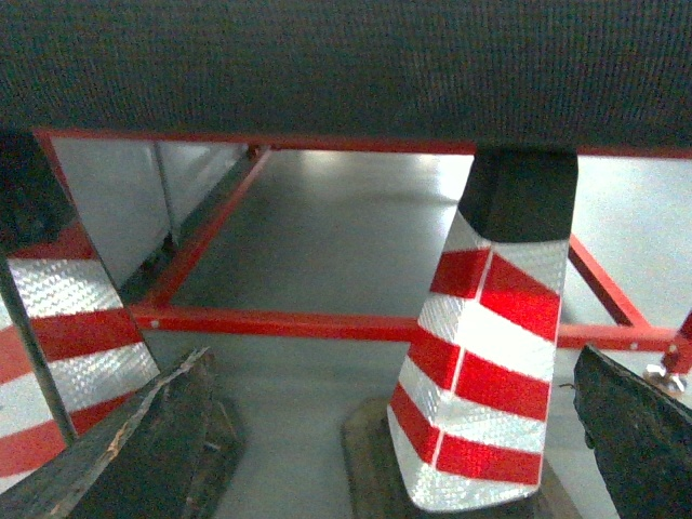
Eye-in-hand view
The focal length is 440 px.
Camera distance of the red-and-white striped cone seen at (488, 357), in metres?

0.527 metres or so.

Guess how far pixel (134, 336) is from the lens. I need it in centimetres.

Close to 59.3 centimetres.

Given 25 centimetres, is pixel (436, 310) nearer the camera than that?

No.

